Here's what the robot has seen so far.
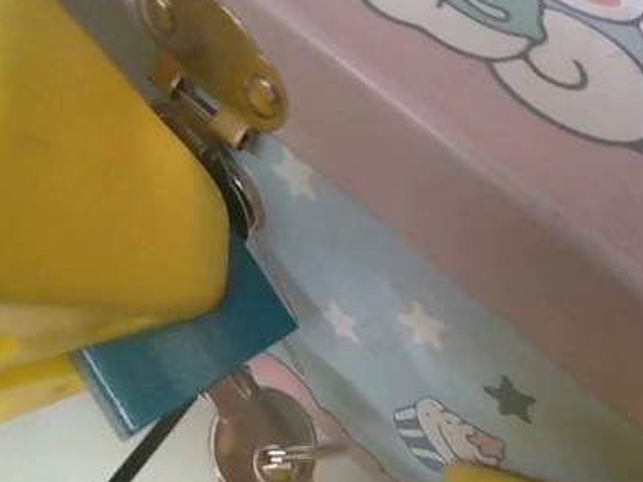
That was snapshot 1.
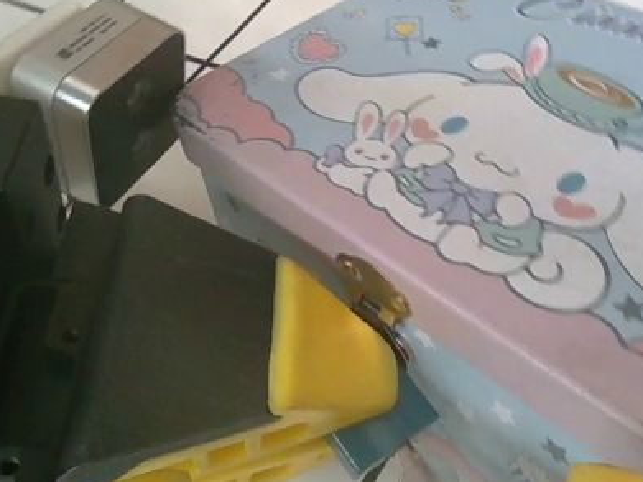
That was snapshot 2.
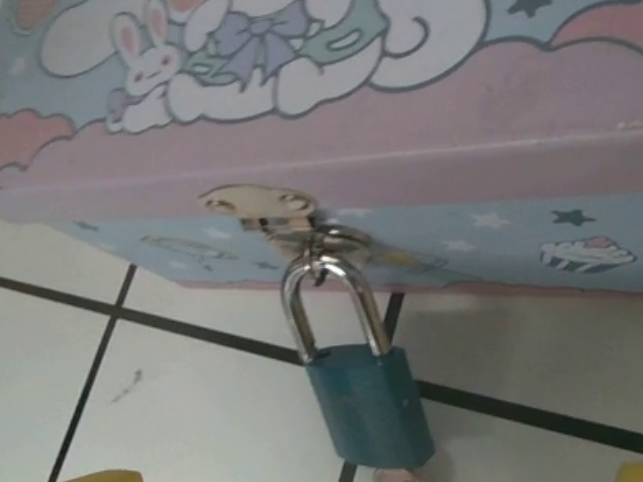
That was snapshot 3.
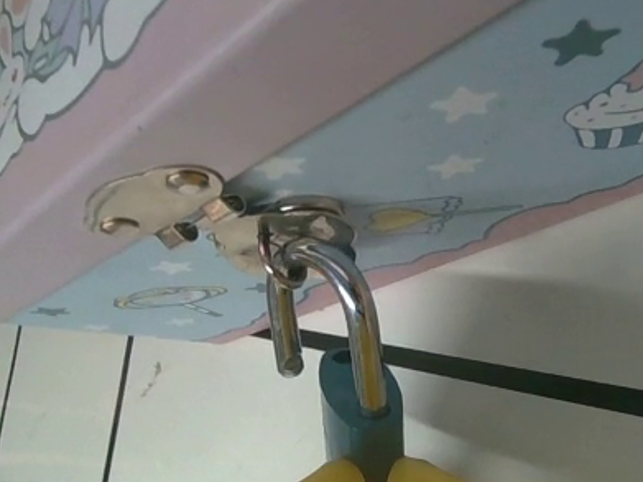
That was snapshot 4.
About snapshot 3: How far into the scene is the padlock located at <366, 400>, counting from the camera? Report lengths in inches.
5.2 inches

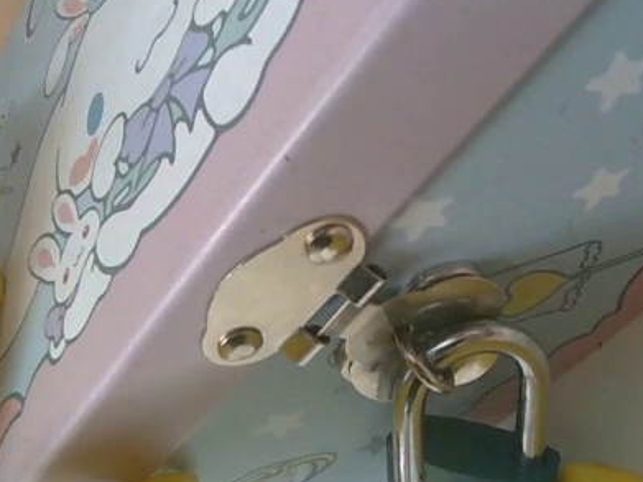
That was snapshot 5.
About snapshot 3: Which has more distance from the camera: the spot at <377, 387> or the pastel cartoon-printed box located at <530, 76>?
The spot at <377, 387>

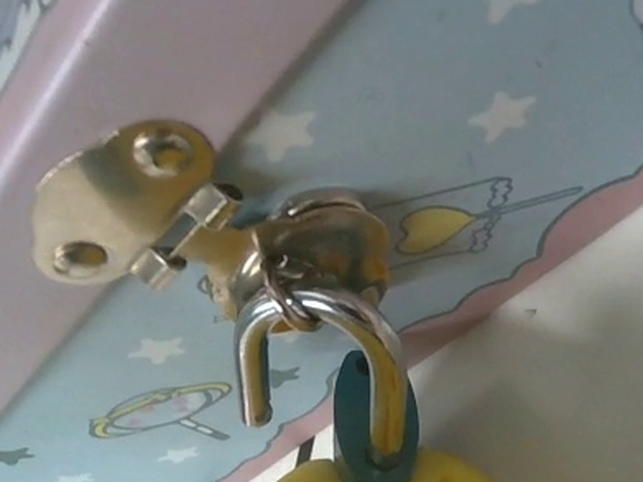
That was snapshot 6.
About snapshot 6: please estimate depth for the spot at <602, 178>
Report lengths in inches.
3.2 inches

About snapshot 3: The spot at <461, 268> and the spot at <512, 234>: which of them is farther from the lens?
The spot at <461, 268>

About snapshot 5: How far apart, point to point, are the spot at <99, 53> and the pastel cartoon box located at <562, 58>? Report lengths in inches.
2.9 inches

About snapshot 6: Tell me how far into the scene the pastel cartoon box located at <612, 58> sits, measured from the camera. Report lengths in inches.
2.6 inches

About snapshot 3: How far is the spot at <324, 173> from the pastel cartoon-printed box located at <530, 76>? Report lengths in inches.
1.3 inches

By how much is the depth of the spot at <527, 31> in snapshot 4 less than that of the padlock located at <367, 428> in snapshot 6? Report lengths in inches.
1.0 inches

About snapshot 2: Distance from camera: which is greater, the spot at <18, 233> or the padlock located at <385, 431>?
The padlock located at <385, 431>

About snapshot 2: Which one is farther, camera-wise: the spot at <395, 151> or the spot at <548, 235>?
The spot at <395, 151>

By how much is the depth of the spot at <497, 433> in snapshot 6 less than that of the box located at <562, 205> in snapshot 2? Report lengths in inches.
1.7 inches

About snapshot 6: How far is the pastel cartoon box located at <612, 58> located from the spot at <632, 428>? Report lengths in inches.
1.9 inches

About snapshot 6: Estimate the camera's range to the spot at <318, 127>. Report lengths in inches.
2.5 inches

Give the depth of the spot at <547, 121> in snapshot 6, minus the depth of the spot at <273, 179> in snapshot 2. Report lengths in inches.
-3.6 inches

